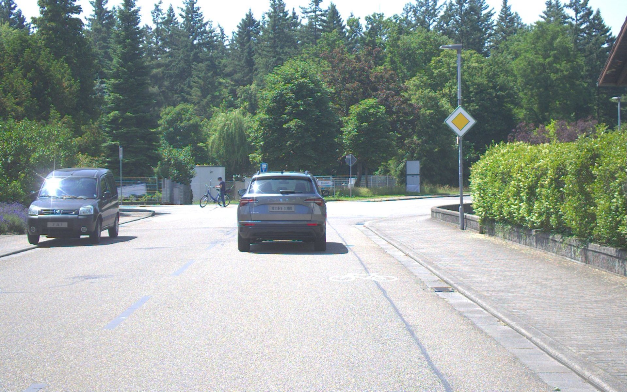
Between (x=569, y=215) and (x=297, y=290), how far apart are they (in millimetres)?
5495

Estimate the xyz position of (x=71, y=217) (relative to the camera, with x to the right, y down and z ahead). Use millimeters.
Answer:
(-5485, 575, 25579)

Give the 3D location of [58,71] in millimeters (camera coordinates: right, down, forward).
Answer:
(-10536, -5020, 46713)

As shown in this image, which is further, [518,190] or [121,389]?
[518,190]

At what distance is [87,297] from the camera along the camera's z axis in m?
14.2

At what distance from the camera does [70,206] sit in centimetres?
2562

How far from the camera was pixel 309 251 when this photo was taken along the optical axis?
22.7 metres

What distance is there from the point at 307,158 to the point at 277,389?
2650 inches

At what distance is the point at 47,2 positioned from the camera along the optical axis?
50944 mm

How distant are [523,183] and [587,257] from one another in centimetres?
419

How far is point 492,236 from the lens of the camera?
2599 cm

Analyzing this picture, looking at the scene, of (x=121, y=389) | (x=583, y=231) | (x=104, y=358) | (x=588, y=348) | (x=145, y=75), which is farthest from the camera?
(x=145, y=75)

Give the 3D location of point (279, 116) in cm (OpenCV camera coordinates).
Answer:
(-218, -507, 7589)

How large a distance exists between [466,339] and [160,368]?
125 inches

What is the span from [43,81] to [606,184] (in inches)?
1360

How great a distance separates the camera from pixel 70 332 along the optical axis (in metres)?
10.9

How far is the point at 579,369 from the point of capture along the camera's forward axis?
28.9 ft

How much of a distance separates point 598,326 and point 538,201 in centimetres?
924

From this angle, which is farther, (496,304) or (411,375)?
(496,304)

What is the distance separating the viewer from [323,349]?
9.94 m

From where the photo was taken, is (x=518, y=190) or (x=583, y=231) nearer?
(x=583, y=231)

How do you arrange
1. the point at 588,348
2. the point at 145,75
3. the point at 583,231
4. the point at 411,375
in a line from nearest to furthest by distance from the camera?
the point at 411,375 → the point at 588,348 → the point at 583,231 → the point at 145,75

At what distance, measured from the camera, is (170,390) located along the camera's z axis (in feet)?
26.0
